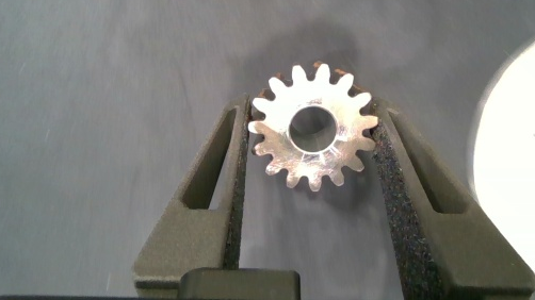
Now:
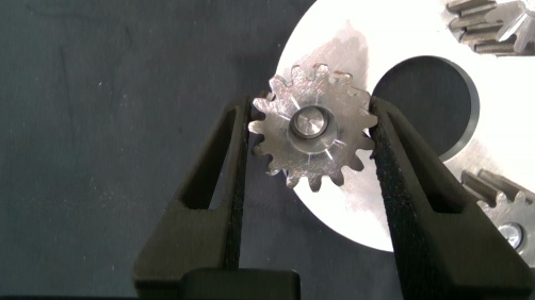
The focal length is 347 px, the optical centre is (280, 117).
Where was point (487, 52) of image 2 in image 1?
out of view
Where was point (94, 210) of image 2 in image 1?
hidden
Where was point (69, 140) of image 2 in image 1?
hidden
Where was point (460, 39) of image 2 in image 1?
out of view
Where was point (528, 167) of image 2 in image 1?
out of view
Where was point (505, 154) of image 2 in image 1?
out of view
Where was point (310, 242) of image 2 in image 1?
hidden
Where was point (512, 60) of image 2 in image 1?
out of view
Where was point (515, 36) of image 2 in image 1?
out of view
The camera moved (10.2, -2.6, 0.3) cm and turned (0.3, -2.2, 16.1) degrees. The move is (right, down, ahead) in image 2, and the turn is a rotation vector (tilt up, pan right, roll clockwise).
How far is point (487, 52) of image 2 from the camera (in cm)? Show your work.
Match in image 1: out of view, so can't triangulate
Estimated depth ≈ 14.8 cm
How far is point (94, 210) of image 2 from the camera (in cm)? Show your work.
Match in image 1: hidden, so can't triangulate
Estimated depth ≈ 17.1 cm
